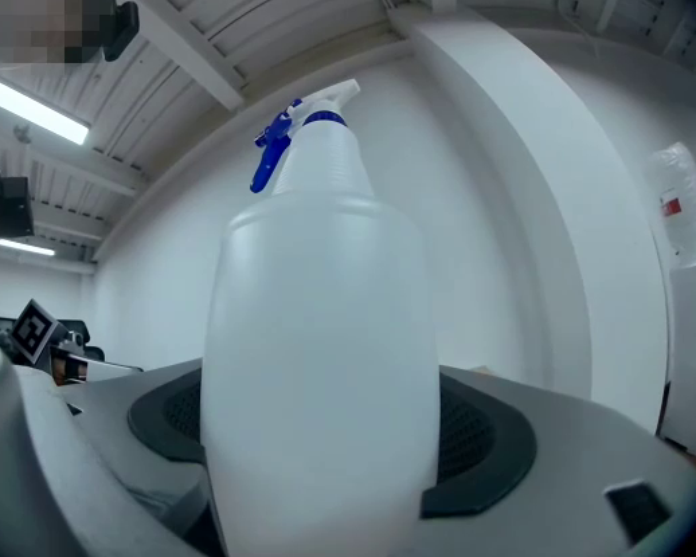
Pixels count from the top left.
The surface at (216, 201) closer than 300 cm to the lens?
yes
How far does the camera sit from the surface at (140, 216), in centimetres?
196.3 cm
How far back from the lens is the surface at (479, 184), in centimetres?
91.3 cm
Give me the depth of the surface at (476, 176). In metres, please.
0.918 m
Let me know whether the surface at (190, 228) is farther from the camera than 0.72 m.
yes
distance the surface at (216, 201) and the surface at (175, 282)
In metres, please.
0.908 m
